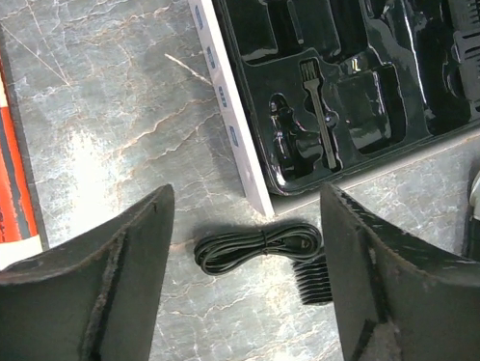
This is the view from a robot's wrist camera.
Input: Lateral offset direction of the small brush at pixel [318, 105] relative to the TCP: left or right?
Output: Right, as far as I can tell.
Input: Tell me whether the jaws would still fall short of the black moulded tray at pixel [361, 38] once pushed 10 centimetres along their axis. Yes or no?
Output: yes
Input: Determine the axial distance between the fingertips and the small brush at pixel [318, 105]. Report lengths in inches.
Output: Still 4.6 inches.
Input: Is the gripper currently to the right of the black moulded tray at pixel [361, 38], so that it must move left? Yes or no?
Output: no
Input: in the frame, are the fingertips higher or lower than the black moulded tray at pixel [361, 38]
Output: The fingertips are lower in the frame.
